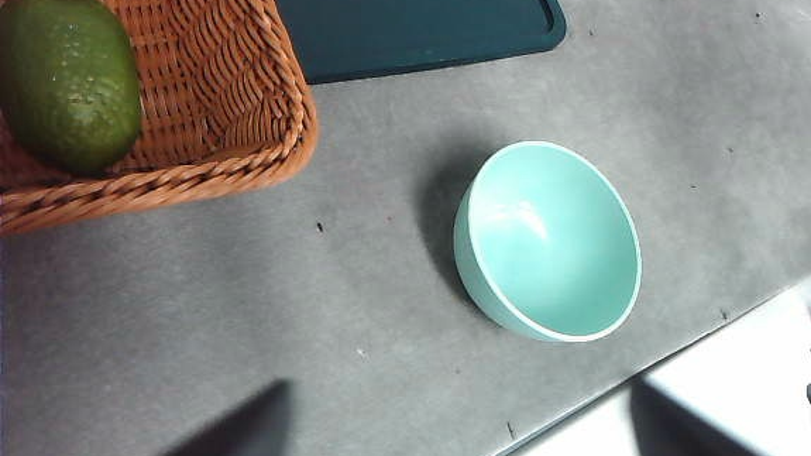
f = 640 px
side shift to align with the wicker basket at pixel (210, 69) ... Left: 0.129 m
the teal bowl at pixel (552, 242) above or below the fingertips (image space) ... Above
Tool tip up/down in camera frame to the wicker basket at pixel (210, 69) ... Up
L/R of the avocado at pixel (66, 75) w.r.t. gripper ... Left
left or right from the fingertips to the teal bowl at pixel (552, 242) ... Right
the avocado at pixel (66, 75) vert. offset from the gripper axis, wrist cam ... Up: 0.043 m
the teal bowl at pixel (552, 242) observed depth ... 0.423 m
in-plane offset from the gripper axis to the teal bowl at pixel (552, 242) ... Right: 0.058 m, down: 0.079 m
